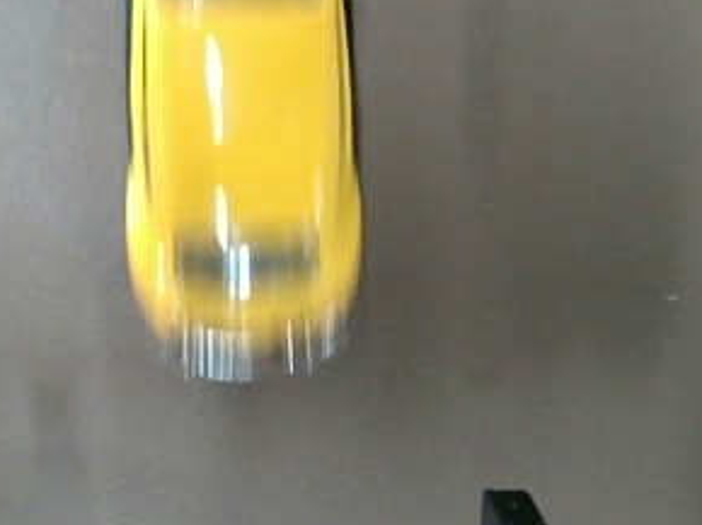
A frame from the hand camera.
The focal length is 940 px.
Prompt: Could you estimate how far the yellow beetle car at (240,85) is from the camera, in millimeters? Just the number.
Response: 147

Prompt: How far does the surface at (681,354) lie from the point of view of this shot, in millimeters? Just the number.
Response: 215

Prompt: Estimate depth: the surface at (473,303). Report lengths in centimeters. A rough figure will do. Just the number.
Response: 21

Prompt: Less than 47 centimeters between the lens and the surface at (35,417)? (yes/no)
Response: yes

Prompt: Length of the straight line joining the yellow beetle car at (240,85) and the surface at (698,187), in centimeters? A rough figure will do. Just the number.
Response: 11

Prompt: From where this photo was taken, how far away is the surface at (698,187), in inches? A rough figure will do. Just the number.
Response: 8

